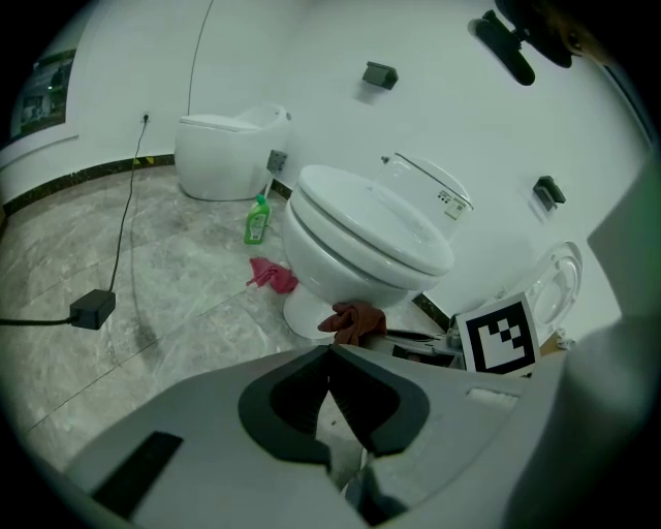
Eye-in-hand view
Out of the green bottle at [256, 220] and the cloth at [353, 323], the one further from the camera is the green bottle.
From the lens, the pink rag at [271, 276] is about 59 cm away.
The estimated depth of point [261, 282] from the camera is 57 cm.
